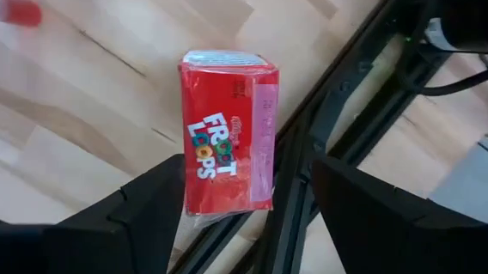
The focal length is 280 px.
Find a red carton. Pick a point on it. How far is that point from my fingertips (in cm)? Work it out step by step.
Where the fingertips would meet: pixel (255, 170), depth ≈ 10.9 cm
Red carton: pixel (228, 78), depth ≈ 11.1 cm
Forward = object depth - fingertip depth = 11.1 - 10.9 = 0.2 cm
Right of the fingertips ≈ -1.0 cm
Down from the fingertips ≈ -3.6 cm
Total distance = sqrt(forward^2 + right^2 + down^2) = sqrt(0.2^2 + (-1.0)^2 + (-3.6)^2) = 3.7 cm
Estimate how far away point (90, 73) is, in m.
0.221
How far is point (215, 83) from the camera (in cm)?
11.1
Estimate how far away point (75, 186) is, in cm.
24.7
